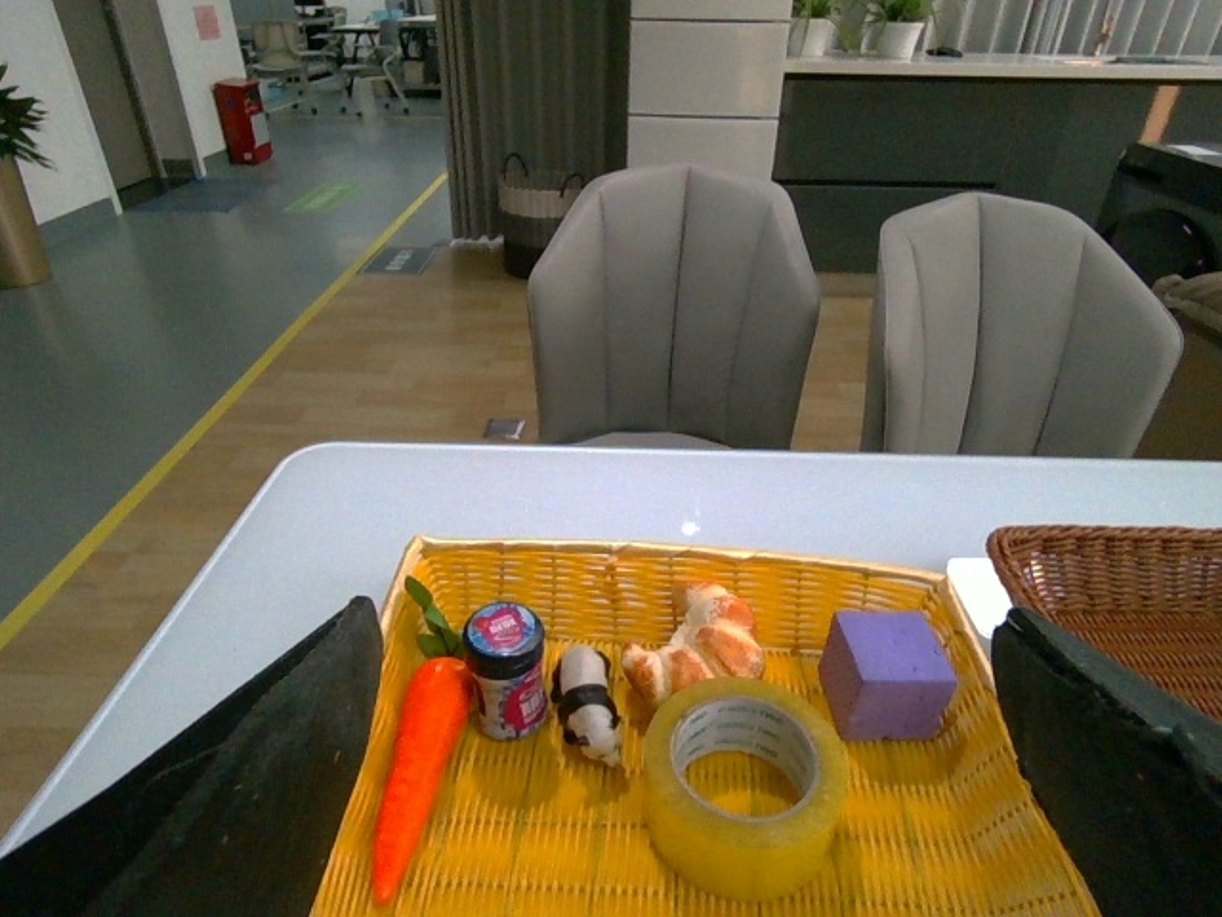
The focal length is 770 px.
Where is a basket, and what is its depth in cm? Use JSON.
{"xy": [537, 830], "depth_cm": 42.8}
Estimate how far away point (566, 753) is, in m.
0.470
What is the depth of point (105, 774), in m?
0.468
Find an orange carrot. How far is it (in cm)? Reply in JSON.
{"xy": [430, 721], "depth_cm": 44.4}
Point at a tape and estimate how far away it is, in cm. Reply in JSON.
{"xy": [739, 858], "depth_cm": 37.5}
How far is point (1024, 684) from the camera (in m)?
0.092
